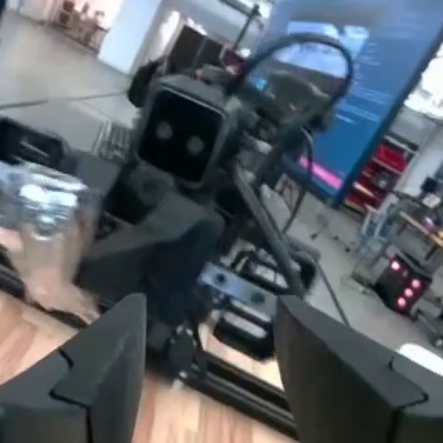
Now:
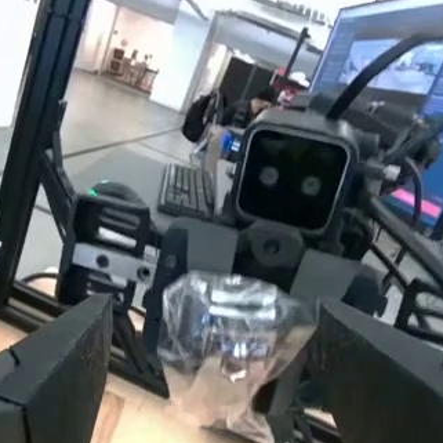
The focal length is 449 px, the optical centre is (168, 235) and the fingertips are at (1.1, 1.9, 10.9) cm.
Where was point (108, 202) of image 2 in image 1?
[28, 128]
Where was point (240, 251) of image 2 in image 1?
[124, 185]
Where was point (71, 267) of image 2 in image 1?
out of view
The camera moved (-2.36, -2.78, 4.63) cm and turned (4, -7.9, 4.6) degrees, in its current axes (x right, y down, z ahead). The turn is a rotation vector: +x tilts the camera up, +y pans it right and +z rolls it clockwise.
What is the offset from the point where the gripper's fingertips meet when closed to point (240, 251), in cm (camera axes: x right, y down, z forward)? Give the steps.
In image 1: (124, 185)
Lens distortion: small
With the camera's turn undone = (124, 185) rotated by (-4, 7.9, -4.6) degrees = (184, 218)
Shift in x = 184 - 240 = -56 px
Pixels from centre = 184 - 168 = 16 px
Depth = (focal length * move right - pixels from centre * move ahead) / shift = (449 * (-2.36) - 16 * 4.63) / (-56) = (-1059.64 - 74.08) / (-56) = -1133.72 / (-56) = 20.2 cm
Right of the camera = (x - centre x) * depth / focal length = (240 - 168) * 20.2 / 449 = 3.2 cm
Down from the camera = (y - centre y) * depth / focal length = (251 - 235) * 20.2 / 449 = 0.7 cm
Offset = (right, down, depth) - fingertips = (3.2, 0.7, 20.2) - (1.1, 1.9, 10.9) = (2.1, -1.2, 9.3) cm
Would closing now pinch that exact spot? no
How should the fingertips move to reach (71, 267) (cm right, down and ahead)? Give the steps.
In image 1: out of view, so can't triangulate
Estimated depth ~ 21.6 cm
Right of the camera = (x - centre x) * depth / focal length = (71 - 168) * 21.6 / 449 = -4.7 cm
Down from the camera = (y - centre y) * depth / focal length = (267 - 235) * 21.6 / 449 = 1.5 cm
Offset = (right, down, depth) - fingertips = (-4.7, 1.5, 21.6) - (1.1, 1.9, 10.9) = (-5.8, -0.4, 10.7) cm
Would closing now pinch that exact spot? no
